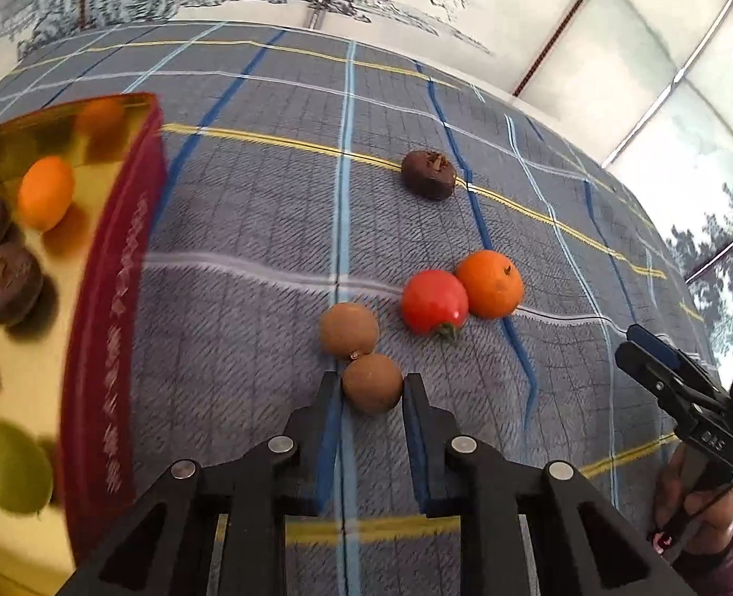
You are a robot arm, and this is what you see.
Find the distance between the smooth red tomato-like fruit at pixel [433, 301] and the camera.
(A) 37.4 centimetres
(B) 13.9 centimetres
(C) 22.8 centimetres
(B) 13.9 centimetres
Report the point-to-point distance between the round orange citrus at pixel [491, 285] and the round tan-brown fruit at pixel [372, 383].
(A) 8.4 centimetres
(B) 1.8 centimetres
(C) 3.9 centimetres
(A) 8.4 centimetres
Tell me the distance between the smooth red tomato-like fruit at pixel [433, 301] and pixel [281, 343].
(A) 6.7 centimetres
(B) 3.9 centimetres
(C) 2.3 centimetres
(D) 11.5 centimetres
(A) 6.7 centimetres
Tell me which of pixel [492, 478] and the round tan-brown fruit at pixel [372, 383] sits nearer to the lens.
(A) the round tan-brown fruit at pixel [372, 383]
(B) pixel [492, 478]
(B) pixel [492, 478]
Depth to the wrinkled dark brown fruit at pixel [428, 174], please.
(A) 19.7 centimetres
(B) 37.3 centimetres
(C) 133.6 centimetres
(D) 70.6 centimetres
(A) 19.7 centimetres
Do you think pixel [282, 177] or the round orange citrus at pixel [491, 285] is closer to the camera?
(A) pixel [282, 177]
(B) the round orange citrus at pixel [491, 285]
(B) the round orange citrus at pixel [491, 285]
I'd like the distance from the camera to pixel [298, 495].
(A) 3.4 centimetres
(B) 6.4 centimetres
(B) 6.4 centimetres
